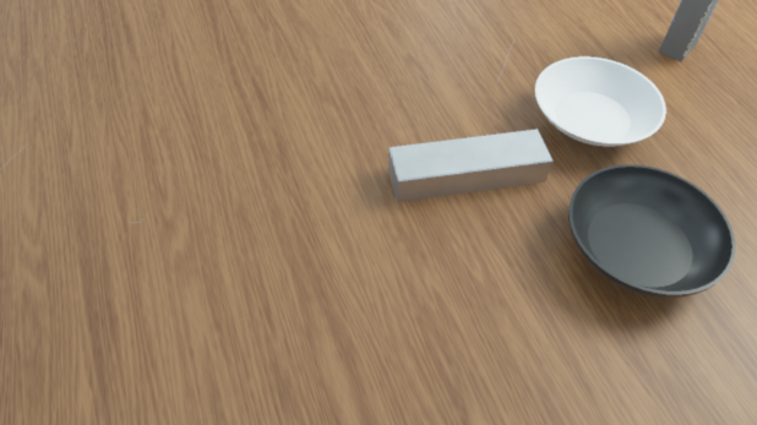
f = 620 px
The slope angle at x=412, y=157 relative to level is 0°.
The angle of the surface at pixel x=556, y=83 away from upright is 46°.
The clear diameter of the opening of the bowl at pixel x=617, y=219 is 10 cm.
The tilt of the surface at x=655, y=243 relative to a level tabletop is 0°.
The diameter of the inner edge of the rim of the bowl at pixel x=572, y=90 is 9 cm.
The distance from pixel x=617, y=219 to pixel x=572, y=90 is 13 cm.
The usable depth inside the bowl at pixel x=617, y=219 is 2 cm.
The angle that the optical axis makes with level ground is 51°.
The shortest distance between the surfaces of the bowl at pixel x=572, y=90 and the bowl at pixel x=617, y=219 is 2 cm.
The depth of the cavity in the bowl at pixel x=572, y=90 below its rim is 2 cm.
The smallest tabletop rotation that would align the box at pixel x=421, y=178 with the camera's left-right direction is 11°.
